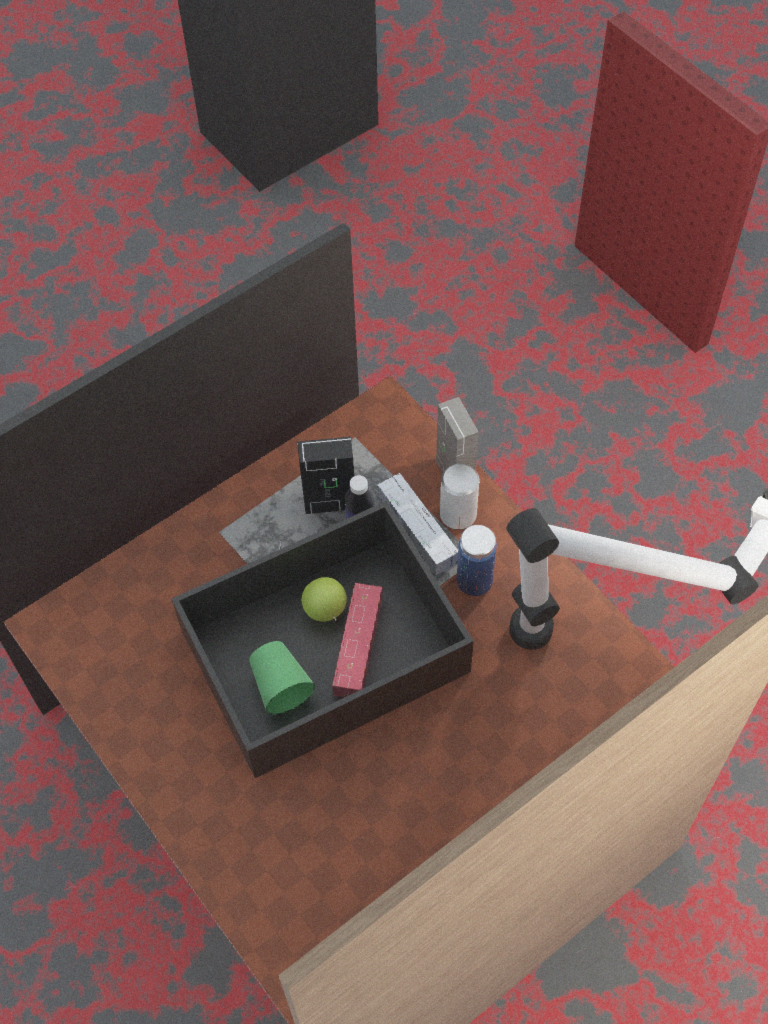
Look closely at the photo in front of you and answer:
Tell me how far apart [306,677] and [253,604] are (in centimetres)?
20.9

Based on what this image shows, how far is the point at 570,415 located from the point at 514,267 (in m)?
0.481

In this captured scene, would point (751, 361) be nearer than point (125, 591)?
No

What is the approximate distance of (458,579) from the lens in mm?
2422

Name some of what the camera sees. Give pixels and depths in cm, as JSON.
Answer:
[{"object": "box", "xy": [455, 435], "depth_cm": 239.4}, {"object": "jar", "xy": [476, 560], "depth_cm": 232.7}]

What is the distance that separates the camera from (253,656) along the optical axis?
7.573ft

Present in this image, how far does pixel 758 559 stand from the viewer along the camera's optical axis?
235.0 cm

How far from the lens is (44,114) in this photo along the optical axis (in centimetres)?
395.8

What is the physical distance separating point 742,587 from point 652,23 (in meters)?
2.386

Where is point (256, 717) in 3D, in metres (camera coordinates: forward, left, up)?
(2.323, 0.211, -0.340)

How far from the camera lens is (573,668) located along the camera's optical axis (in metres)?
2.365

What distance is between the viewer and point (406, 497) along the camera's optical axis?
8.190ft

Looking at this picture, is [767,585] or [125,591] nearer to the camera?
[125,591]

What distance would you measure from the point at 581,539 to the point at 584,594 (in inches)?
12.99

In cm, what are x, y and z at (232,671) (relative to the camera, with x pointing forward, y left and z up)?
(236.7, 25.5, -26.9)

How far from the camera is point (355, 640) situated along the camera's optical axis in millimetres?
2348

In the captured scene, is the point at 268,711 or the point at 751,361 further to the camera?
the point at 751,361

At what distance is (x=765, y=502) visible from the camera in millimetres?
2387
